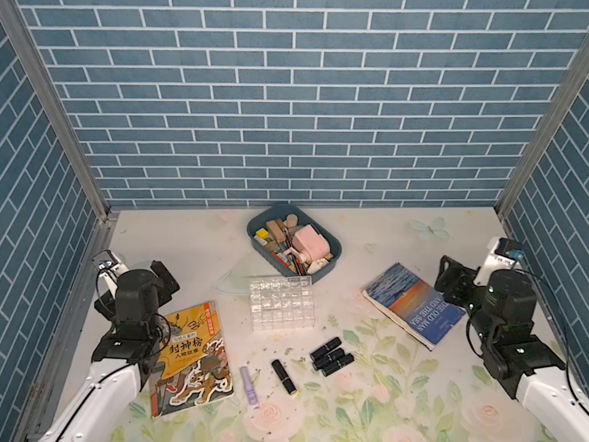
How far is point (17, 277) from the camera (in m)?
0.875
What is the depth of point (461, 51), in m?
0.915
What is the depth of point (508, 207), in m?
1.247
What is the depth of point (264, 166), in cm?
115.2
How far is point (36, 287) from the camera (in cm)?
95.0
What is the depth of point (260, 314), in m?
0.984
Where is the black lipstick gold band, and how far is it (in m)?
(289, 385), 0.897 m
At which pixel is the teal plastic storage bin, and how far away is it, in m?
(288, 238), 1.117 m
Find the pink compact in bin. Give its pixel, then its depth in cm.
(307, 240), 106.8 cm
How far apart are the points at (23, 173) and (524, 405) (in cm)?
101.5
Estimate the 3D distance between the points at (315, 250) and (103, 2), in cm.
69.7
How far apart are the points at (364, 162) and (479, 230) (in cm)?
39.3
